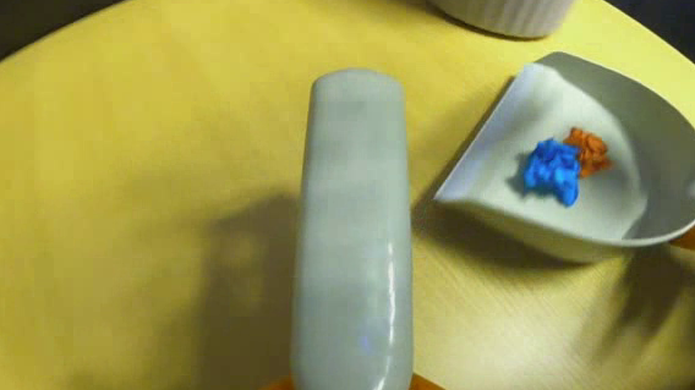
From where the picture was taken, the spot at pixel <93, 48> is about 33.1 centimeters away.
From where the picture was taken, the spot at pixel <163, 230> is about 22.5 centimeters away.
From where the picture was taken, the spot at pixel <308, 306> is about 10.9 centimeters away.
